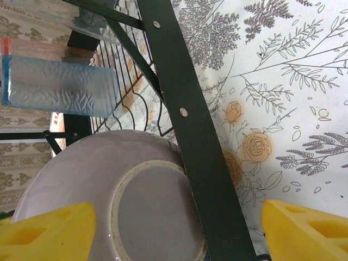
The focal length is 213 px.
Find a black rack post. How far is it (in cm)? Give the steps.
Location: (187, 130)
Edge pixels: (127, 16), (251, 241)
Size in the image = sqrt((251 - 127)^2 + (241 - 16)^2) = 257 px
Real size ≈ 21.9 cm
Distance = focal length * real size / size in the image = 213 * 21.9 / 257 = 18.2 cm
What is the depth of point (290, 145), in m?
0.162
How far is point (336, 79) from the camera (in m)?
0.140
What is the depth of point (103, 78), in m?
0.328
